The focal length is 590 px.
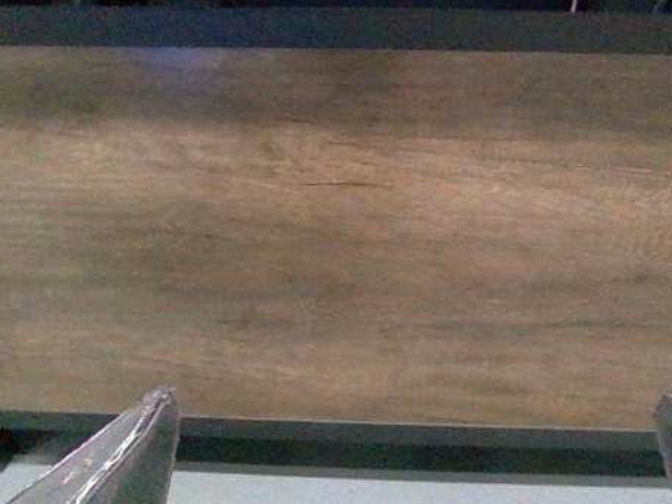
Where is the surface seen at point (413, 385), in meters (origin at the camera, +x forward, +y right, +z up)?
(0.609, 0.082, -0.141)

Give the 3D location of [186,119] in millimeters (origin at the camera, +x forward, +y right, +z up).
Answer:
(490, -122, 108)

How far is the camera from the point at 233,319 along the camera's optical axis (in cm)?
58.1

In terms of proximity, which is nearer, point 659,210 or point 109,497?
point 109,497

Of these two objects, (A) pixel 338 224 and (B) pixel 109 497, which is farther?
(A) pixel 338 224

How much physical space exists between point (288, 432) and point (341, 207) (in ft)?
0.931

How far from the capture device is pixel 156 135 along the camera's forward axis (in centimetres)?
49.9

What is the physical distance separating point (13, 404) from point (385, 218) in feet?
1.554

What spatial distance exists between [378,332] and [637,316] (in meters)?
0.250

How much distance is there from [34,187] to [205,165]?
0.156 meters

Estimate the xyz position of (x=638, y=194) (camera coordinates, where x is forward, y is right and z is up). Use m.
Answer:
(0.489, 0.259, 0.049)

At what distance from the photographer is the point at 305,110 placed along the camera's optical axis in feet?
1.570

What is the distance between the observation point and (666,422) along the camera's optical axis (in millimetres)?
94

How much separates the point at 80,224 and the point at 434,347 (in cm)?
35.4

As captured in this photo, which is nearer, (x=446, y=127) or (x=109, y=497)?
(x=109, y=497)

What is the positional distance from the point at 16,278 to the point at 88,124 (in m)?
0.184

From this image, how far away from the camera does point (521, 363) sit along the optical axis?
58.2cm

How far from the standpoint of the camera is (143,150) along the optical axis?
0.505m

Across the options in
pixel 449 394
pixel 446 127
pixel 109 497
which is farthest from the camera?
pixel 449 394

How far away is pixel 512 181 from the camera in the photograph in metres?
0.492

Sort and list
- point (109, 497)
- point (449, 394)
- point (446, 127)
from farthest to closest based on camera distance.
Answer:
point (449, 394)
point (446, 127)
point (109, 497)

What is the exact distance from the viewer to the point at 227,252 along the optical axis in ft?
1.788

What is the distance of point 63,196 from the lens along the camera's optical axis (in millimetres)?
529
